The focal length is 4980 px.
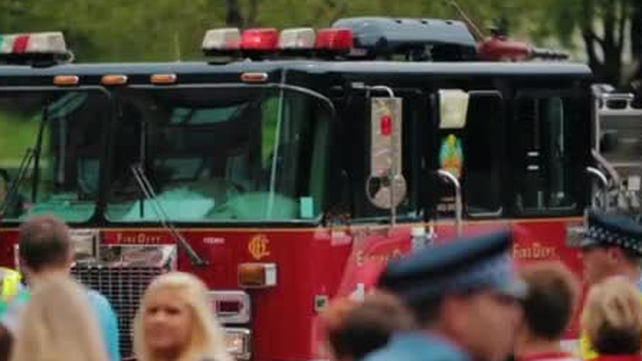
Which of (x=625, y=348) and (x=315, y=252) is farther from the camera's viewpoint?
(x=315, y=252)

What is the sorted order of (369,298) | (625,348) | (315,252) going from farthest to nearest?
(315,252) → (625,348) → (369,298)

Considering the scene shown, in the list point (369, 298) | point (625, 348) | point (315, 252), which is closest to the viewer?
point (369, 298)

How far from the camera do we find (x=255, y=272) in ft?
86.6

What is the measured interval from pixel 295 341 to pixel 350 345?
1398 cm

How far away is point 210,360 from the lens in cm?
1476

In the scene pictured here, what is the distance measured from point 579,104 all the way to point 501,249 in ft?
62.3

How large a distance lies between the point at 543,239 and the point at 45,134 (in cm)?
313

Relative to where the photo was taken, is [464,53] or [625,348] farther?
[464,53]

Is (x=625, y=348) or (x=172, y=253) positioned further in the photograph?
(x=172, y=253)

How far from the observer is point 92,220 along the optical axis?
2743cm

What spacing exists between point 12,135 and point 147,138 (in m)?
1.36

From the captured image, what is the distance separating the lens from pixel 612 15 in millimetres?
78726

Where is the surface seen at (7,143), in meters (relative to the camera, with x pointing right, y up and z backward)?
(-1.81, 0.22, -28.74)

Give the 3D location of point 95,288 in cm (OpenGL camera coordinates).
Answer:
(-123, -59, -2719)

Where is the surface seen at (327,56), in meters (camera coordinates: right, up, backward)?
(0.04, 0.69, -27.74)

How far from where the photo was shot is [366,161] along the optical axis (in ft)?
88.0

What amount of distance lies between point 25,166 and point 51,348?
1543 cm

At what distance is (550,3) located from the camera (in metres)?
62.7

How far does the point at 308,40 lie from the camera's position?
90.3 ft

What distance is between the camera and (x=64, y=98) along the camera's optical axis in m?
28.4

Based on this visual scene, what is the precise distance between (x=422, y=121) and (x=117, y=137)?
1.71 metres

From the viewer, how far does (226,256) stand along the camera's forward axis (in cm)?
2653
